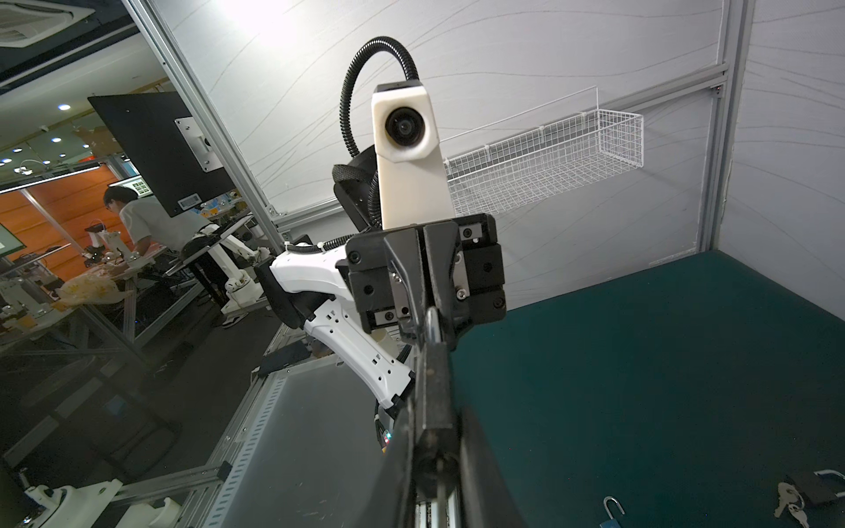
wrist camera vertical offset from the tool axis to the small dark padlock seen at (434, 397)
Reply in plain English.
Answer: Go 1.9 centimeters up.
